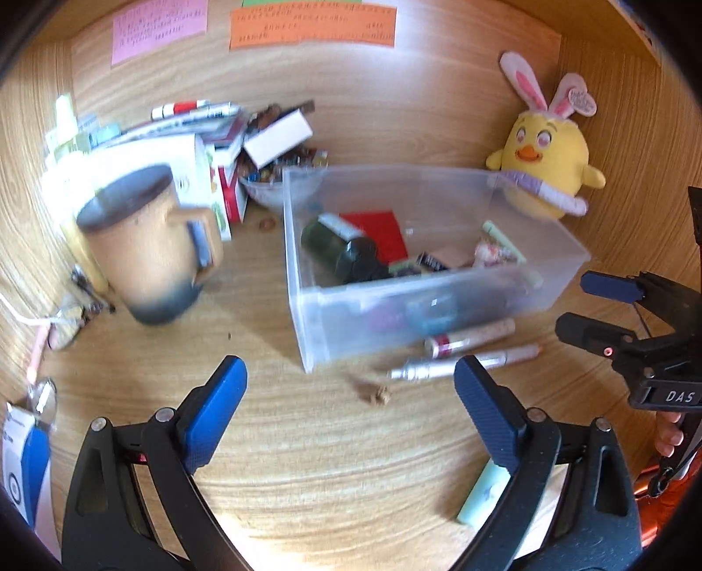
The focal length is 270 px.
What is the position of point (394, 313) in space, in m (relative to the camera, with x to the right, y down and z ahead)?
(0.025, 0.017, 0.154)

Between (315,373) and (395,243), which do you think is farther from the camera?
(395,243)

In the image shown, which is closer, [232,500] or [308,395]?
[232,500]

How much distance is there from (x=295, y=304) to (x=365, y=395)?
0.282 ft

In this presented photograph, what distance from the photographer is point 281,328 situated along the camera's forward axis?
20.4cm

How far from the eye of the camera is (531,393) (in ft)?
0.539

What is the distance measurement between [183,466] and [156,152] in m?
0.229

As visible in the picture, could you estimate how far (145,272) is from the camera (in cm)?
15.4

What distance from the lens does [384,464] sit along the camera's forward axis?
0.136m

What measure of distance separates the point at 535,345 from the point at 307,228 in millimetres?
216

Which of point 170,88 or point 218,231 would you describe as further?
point 170,88

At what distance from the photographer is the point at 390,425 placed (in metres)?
0.154

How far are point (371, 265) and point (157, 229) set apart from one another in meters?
0.156

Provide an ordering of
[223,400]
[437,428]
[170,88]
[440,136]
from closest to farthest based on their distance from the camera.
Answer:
1. [223,400]
2. [437,428]
3. [170,88]
4. [440,136]

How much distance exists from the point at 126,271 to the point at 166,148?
10.5 centimetres

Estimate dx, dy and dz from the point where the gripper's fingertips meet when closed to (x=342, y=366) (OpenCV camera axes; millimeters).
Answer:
(-5, 23, 53)

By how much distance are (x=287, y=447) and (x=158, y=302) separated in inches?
5.79

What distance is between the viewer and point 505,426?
0.062 m

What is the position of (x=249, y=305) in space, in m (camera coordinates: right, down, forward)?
(-0.086, 0.018, 0.218)

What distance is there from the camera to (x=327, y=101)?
296 mm

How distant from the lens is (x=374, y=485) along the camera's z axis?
0.126 m

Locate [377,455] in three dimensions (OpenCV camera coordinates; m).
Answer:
(0.016, 0.104, 0.140)

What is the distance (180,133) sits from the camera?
165mm

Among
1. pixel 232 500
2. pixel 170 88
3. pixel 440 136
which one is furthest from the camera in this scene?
pixel 440 136

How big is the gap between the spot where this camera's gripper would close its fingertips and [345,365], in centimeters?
5.8

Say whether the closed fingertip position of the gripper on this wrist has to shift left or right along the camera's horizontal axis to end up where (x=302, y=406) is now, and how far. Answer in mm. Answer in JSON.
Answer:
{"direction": "left", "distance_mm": 32}

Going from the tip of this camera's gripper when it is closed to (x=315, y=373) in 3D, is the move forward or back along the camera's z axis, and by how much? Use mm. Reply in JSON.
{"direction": "forward", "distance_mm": 48}
